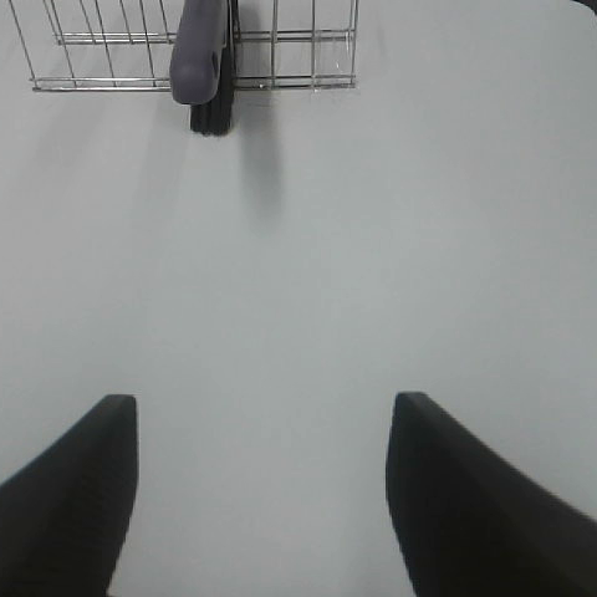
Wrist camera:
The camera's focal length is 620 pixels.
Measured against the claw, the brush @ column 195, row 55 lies left.
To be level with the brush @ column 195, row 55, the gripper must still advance 268mm.
